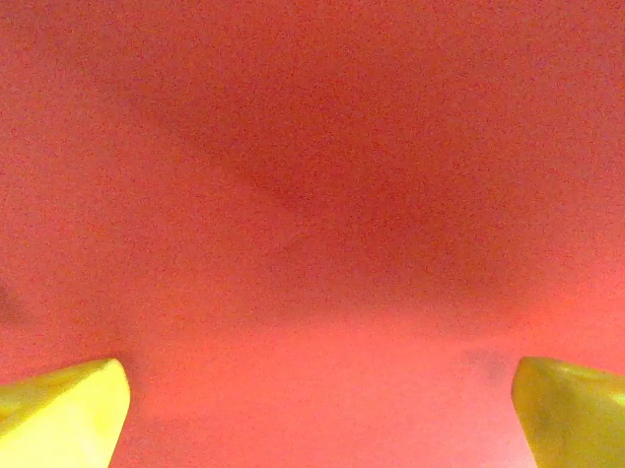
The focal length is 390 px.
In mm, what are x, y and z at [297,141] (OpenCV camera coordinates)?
(-3, -20, 83)

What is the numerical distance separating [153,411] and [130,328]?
28 millimetres

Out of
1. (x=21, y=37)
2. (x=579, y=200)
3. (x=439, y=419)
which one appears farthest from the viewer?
(x=439, y=419)

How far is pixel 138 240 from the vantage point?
0.291ft

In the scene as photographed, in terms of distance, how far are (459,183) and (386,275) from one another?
28 mm

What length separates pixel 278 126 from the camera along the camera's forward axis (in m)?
0.082

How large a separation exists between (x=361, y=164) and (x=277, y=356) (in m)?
0.055

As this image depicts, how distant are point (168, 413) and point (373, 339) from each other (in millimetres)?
61

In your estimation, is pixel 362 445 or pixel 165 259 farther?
pixel 362 445

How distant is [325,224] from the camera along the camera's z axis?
0.297ft

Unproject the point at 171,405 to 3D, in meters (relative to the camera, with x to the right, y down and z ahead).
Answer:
(-0.039, 0.047, 0.107)

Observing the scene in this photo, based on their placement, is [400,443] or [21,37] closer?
[21,37]

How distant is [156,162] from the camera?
8.2 centimetres

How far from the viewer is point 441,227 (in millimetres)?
93

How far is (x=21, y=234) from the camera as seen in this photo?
86 millimetres

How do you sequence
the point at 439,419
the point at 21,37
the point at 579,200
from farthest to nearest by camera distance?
1. the point at 439,419
2. the point at 579,200
3. the point at 21,37

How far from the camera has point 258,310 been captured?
9.8 cm

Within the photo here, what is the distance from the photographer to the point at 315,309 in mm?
99

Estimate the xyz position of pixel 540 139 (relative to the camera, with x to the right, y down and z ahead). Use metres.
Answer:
(0.051, -0.021, 0.087)

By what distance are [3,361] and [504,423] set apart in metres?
0.142

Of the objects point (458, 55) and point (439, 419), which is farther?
point (439, 419)

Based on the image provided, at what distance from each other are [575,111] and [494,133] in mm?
18

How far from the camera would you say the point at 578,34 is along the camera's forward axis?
0.079 meters
